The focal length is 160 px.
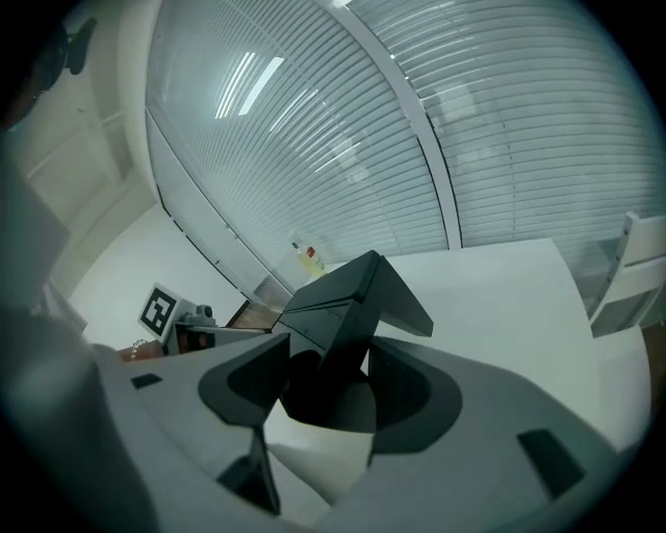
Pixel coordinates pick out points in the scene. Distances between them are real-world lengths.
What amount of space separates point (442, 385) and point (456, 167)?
402mm

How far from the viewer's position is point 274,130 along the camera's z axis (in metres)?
0.377

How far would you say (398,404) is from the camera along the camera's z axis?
0.214 ft

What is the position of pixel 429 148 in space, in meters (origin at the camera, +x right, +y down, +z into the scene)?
(0.190, -0.229, 0.243)

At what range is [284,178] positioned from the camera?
50.0 cm

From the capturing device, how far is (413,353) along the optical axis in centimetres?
7.1

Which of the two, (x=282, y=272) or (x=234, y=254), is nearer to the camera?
(x=282, y=272)

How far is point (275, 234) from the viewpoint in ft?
2.522

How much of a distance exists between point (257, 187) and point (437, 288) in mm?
717

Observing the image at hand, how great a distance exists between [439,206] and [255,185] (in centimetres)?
66.5

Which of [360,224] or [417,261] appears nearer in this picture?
[417,261]

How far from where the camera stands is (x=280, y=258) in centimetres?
91.8

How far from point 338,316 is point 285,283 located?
1129 millimetres

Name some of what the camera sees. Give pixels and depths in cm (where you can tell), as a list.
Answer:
- white chair (624,280)
- telephone (349,302): 10.3 cm

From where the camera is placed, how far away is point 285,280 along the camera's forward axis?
1.113 m

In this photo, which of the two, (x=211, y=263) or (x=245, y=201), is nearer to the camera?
(x=245, y=201)

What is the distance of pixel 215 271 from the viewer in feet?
8.068

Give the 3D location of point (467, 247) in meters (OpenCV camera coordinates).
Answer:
(0.381, -0.046, 0.367)
